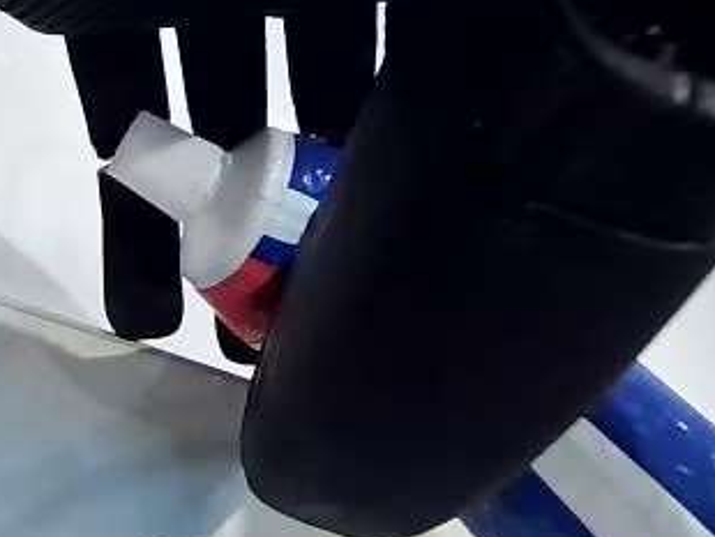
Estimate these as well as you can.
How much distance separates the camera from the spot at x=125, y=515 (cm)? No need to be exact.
12
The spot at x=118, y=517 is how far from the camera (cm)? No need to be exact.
12
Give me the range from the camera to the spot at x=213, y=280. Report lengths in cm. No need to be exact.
9
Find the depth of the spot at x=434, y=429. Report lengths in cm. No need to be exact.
6
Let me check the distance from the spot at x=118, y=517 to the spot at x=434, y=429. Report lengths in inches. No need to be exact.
3
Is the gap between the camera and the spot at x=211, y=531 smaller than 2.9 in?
no
